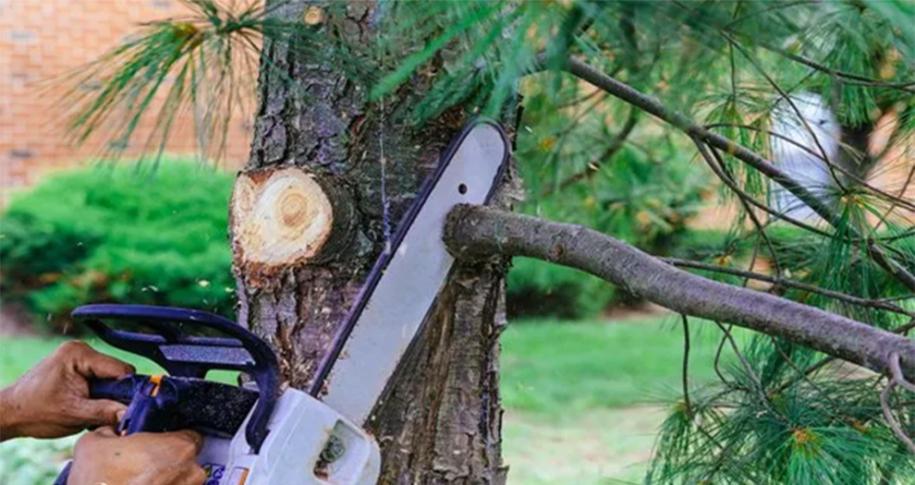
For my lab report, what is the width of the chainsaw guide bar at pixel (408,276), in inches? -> 2.8
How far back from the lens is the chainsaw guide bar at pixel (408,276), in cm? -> 184.4
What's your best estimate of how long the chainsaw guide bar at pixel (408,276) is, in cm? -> 34.0
